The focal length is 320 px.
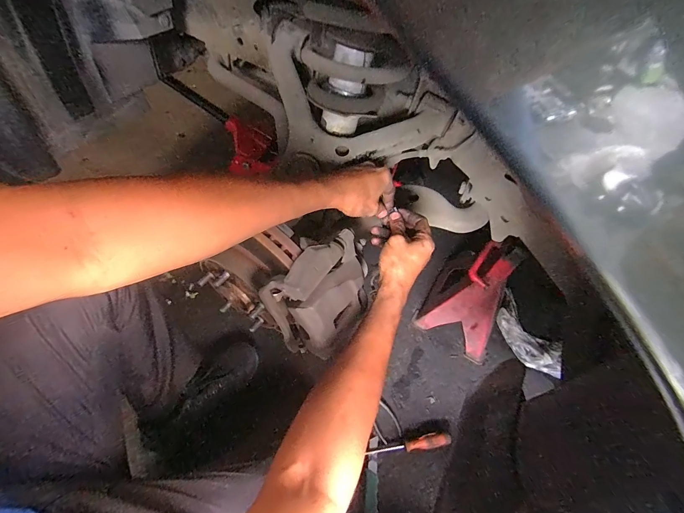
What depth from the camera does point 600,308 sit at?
0.82 meters

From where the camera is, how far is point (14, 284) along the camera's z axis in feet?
0.63

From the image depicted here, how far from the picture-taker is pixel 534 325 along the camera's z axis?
3.045 feet

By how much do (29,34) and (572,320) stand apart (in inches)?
50.13

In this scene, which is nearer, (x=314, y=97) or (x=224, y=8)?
(x=314, y=97)

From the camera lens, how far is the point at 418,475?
65.1 centimetres

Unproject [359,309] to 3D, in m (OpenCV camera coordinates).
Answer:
(0.027, 0.079, 0.490)

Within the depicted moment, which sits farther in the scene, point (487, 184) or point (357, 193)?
point (487, 184)

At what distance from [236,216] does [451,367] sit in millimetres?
739

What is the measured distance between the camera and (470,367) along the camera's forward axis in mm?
847

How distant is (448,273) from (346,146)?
56.9 centimetres

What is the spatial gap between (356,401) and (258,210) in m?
0.23

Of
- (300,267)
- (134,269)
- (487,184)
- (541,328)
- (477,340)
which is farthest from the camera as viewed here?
(541,328)

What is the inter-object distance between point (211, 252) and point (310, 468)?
233 mm

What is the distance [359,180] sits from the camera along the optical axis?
0.42 m

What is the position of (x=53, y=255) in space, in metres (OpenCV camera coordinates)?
(-0.189, 0.000, 0.212)

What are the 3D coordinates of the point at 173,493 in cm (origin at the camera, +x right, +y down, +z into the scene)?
(-21.9, 30.6, 41.9)

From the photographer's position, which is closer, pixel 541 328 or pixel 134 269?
pixel 134 269

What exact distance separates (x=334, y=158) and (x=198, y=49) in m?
0.60

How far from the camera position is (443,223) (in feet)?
2.18

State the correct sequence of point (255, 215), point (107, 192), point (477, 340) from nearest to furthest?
point (107, 192)
point (255, 215)
point (477, 340)

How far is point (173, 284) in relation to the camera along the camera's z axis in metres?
0.89

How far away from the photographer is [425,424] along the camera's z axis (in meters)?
0.76
